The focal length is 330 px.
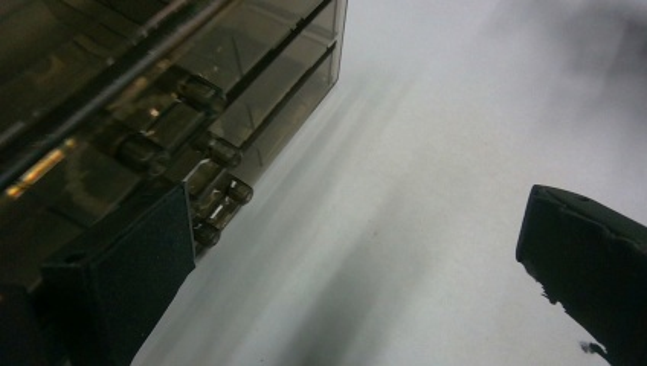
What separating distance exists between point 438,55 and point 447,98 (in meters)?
0.039

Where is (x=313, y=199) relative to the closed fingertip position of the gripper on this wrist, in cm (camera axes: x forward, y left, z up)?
(6.9, 1.5, -0.1)

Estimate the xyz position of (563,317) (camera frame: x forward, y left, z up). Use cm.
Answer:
(16.3, -11.9, -6.7)

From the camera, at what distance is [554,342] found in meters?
0.157

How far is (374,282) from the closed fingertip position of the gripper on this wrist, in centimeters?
6.8

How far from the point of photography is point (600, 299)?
64 mm

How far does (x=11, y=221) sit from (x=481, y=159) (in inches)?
8.26

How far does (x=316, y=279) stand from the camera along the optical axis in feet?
0.536

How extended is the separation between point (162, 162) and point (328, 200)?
10.4 centimetres

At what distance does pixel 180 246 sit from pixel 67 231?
3.1cm

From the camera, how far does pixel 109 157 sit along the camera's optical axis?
3.48 inches

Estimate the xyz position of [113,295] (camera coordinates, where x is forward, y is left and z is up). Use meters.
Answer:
(0.062, 0.039, -0.021)

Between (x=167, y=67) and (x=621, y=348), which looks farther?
(x=167, y=67)

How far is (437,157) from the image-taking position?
199mm

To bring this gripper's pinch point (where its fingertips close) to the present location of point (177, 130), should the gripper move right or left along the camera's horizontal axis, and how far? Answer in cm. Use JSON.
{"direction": "left", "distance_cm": 5.3}

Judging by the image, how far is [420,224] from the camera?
0.589 feet

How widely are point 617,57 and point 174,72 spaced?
31.0 centimetres

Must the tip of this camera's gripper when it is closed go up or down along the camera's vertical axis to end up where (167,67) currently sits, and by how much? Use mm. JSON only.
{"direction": "up", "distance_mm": 39}

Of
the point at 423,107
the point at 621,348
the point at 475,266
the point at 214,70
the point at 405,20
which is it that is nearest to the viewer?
the point at 621,348

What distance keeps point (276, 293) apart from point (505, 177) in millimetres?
147

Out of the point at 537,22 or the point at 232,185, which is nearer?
the point at 232,185

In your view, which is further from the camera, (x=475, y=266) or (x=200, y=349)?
(x=475, y=266)

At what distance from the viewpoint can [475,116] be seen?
21.4 cm

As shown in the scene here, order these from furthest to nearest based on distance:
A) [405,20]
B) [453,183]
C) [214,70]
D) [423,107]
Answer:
[405,20]
[423,107]
[453,183]
[214,70]

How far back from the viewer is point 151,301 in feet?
0.243

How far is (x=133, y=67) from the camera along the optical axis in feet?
0.268

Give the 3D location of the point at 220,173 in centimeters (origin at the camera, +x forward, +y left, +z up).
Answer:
(13.7, 4.3, 0.4)
